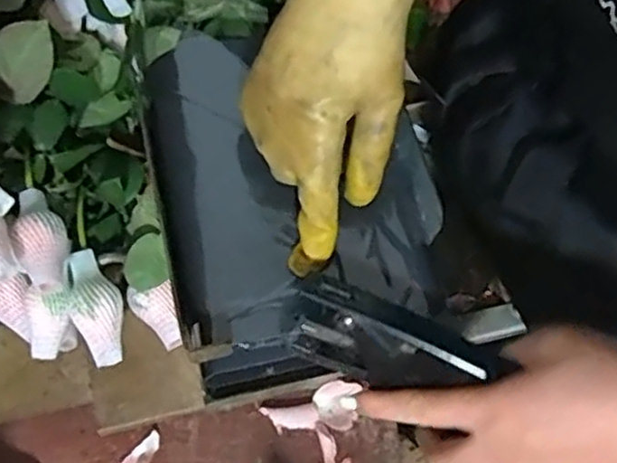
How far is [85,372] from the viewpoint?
50.6cm

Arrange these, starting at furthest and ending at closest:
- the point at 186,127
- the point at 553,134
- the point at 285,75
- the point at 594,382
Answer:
the point at 186,127, the point at 553,134, the point at 285,75, the point at 594,382

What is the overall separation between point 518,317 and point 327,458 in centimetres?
18.4

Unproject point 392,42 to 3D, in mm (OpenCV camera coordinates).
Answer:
(43, -97, 351)

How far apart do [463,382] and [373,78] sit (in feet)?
0.544

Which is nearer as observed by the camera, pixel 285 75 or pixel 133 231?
pixel 285 75

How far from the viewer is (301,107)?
0.354m

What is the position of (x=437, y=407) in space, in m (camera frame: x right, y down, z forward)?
(0.067, 0.091, 0.354)

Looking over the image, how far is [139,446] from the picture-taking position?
50.4 cm

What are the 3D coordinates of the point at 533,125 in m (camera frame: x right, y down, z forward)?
(0.136, -0.064, 0.412)

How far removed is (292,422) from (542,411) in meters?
0.232

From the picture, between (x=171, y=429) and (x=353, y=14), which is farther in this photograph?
(x=171, y=429)

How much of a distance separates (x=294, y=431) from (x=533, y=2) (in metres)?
0.341

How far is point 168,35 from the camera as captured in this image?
0.472 meters

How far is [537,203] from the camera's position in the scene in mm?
415

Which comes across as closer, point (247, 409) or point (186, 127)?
point (186, 127)

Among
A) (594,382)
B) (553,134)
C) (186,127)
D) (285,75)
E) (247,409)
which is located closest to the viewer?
(594,382)

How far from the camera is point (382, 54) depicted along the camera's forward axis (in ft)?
1.149

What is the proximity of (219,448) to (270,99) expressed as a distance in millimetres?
280

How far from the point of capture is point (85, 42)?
0.537m

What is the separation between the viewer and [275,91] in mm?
363

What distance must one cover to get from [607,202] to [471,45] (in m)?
0.160

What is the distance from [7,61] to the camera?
0.474 meters
